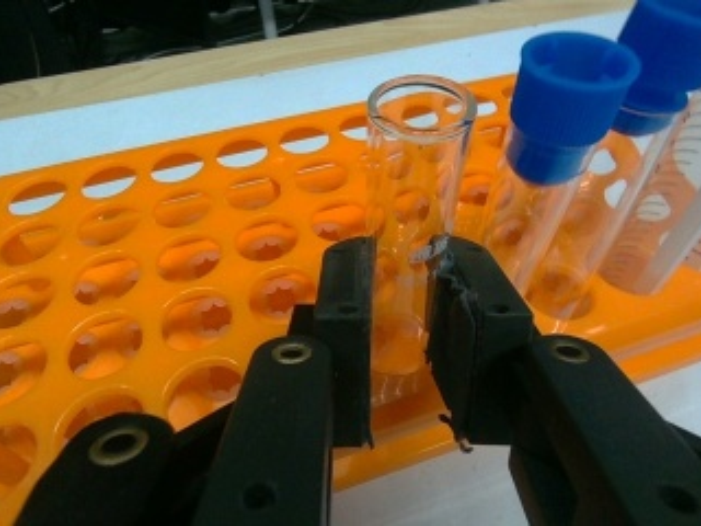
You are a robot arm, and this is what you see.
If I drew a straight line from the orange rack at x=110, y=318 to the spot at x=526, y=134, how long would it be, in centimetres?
Close to 11.1 centimetres.

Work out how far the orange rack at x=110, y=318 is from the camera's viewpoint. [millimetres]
The depth is 124 millimetres.

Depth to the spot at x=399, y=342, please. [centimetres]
The spot at x=399, y=342 sits about 8.9 centimetres away.

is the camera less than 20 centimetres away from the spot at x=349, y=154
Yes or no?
yes

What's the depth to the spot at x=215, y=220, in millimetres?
Roughly 146 millimetres from the viewpoint.

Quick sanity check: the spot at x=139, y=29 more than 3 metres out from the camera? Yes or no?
no

